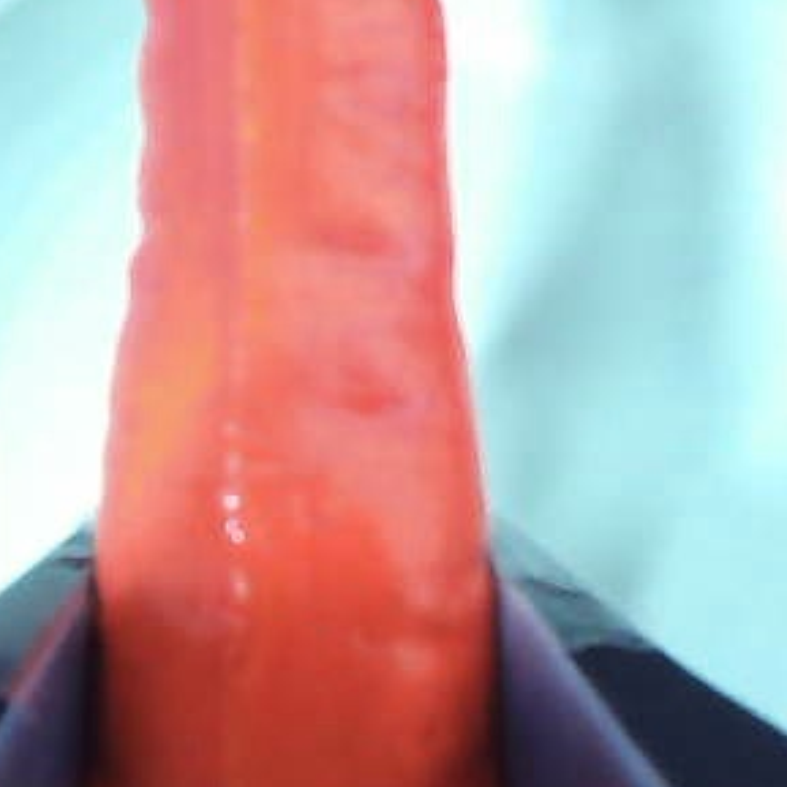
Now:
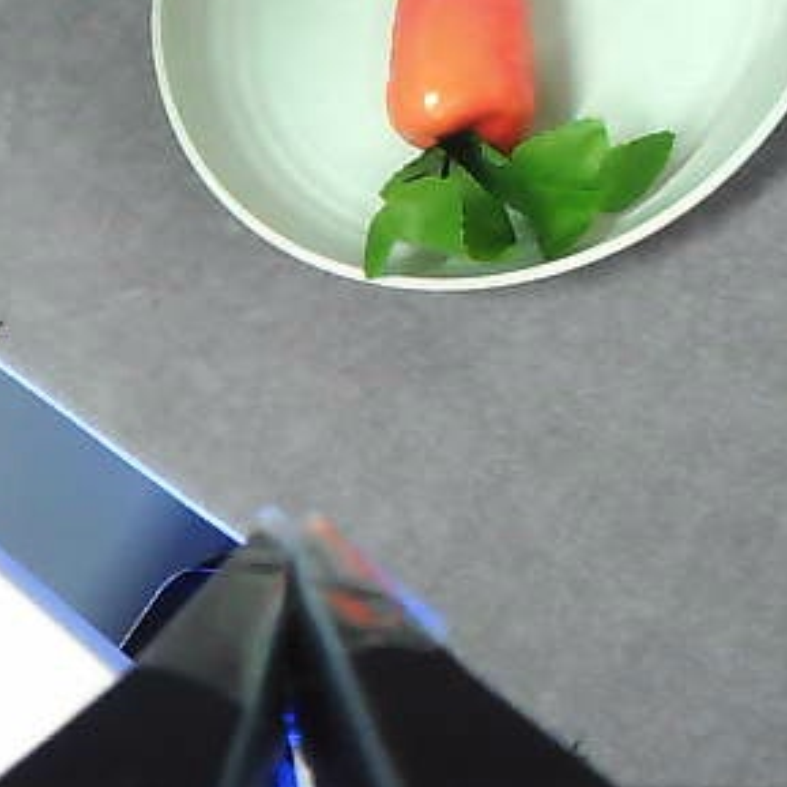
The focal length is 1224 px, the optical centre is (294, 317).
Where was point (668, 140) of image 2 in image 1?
out of view
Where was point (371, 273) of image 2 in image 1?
out of view
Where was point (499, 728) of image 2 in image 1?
on the gripper
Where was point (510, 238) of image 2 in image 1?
out of view
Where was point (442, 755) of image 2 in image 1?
on the gripper
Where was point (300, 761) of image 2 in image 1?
on the gripper
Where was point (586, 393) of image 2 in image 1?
out of view
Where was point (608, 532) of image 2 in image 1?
out of view
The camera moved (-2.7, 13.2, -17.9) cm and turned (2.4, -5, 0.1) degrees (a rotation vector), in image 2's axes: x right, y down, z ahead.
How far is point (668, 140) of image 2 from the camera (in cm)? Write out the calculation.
In image 1: out of view, so can't triangulate
Depth: about 32.6 cm
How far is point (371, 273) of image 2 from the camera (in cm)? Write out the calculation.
In image 1: out of view, so can't triangulate
Depth: about 34.3 cm
